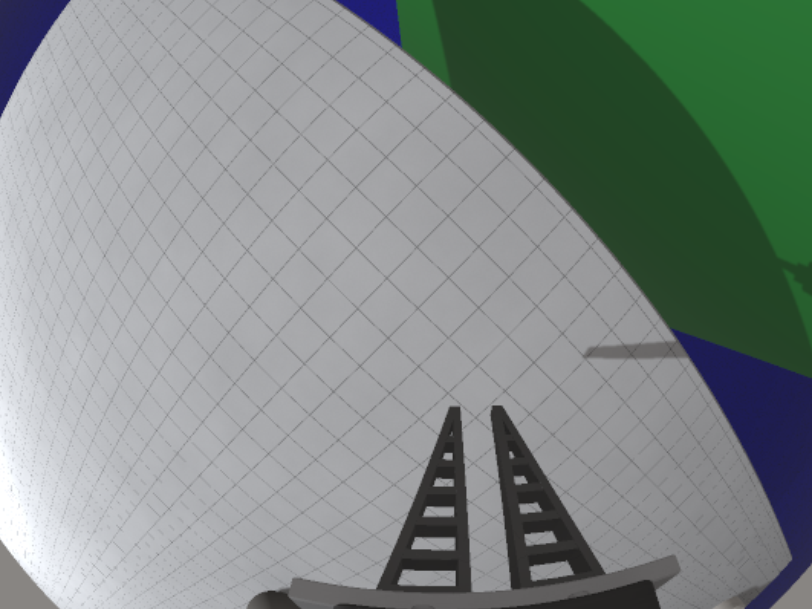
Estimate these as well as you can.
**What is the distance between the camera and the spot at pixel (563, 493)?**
approximately 165 millimetres

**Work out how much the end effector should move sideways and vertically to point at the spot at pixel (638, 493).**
114 millimetres right, then 96 millimetres down

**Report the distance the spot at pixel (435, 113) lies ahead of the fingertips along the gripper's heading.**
approximately 75 millimetres

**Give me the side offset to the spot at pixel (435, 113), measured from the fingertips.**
17 millimetres left

